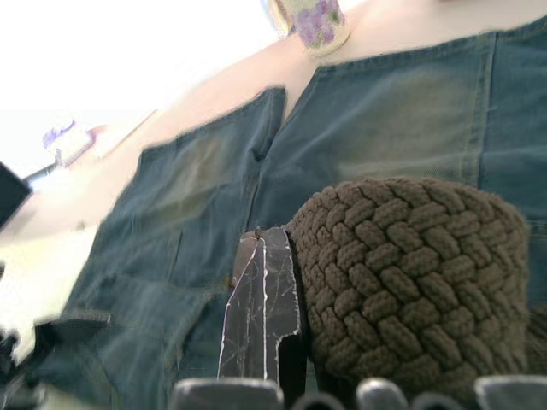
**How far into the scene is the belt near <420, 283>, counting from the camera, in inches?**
2.4 inches

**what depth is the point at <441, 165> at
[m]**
0.245 metres

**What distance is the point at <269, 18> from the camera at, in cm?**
75.2 centimetres

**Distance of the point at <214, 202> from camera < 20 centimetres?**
no

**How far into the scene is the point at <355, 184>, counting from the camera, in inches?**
2.8 inches

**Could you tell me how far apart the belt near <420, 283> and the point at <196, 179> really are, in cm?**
38.5 centimetres

